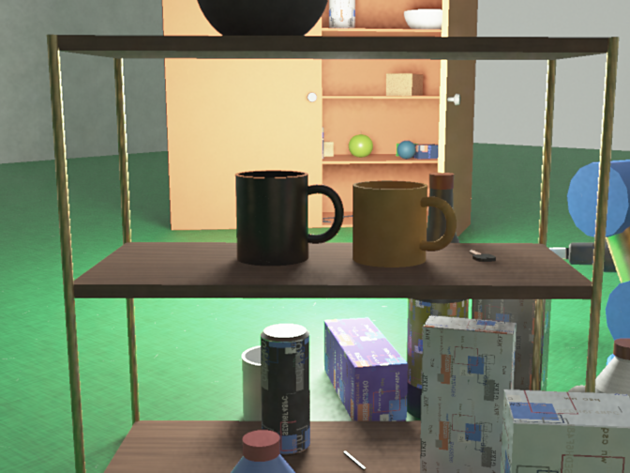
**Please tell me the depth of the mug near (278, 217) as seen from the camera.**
76.4 cm

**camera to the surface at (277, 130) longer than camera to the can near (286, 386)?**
yes

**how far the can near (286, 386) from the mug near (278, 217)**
18.5 cm

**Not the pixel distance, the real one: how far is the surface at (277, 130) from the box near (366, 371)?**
136.1 cm

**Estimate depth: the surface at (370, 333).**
105.5 cm

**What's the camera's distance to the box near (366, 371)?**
93.3 cm

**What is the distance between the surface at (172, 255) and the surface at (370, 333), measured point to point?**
34.3 cm

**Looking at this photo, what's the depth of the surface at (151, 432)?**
90.4 cm

